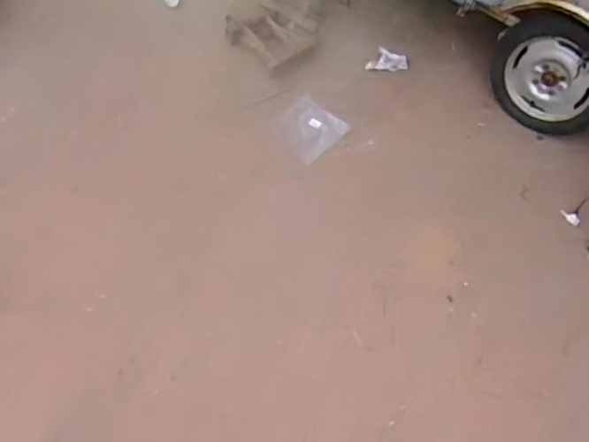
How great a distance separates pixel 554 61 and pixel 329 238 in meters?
0.94

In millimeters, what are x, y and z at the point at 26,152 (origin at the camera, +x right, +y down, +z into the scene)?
(-834, -213, 1634)

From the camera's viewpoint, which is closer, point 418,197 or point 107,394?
point 107,394

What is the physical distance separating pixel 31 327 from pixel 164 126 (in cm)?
74.0

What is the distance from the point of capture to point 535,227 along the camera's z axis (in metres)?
1.67

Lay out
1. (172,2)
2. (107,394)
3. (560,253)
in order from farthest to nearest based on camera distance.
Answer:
(172,2), (560,253), (107,394)

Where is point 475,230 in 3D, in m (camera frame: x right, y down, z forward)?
(0.572, 0.029, 1.663)

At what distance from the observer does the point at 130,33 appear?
6.368ft

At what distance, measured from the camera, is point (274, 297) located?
1.45 meters

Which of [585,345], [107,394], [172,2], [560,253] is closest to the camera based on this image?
[107,394]

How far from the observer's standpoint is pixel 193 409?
4.357 feet

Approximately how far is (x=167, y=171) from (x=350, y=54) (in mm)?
830

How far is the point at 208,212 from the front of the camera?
1627 millimetres

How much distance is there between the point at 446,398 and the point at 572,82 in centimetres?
109.0

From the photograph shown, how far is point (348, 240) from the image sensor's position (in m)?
1.60

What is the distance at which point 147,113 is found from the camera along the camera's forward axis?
1.76 meters

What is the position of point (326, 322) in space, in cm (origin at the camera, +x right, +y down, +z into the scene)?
(8.9, 28.1, 145.7)

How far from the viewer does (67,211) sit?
1575 millimetres

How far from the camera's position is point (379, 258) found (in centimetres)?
158.5

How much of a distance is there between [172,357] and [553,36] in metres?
1.52

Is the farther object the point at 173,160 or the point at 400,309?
the point at 173,160

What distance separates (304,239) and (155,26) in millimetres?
1046
